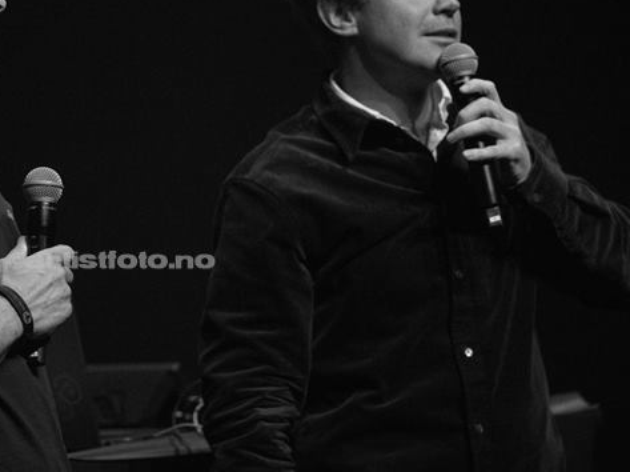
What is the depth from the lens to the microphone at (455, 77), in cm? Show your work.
Opposite edges: (457, 43), (489, 227)
Actual span parallel to the image plane ≈ 23.8 cm
Apparent span = √((489 − 457)² + (227 − 43)²) = 187 px
Focal length ≈ 7950 px
Depth = focal length × actual span / apparent span = 7950 × 23.8 / 187 = 1011.8 cm
